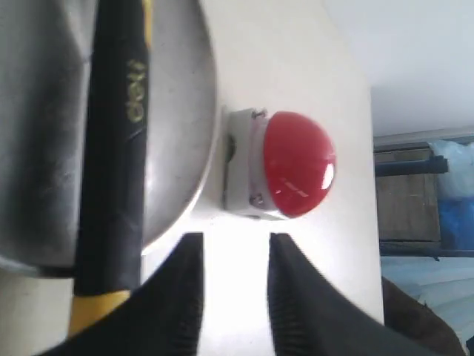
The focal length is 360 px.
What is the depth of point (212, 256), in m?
0.272
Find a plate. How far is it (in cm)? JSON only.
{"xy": [178, 111], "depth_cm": 24.1}
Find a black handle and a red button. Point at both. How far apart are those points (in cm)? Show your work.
Black handle: at (115, 148), depth ≈ 14.8 cm
Red button: at (296, 163), depth ≈ 28.0 cm
Gap across the image ≈ 9.6 cm
Depth gap = 28.0 - 14.8 = 13.2 cm
Distance = √(gap across the image² + depth gap²) = √(9.6² + 13.2²) = 16.3 cm
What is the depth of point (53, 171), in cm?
16.6
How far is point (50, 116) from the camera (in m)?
0.167
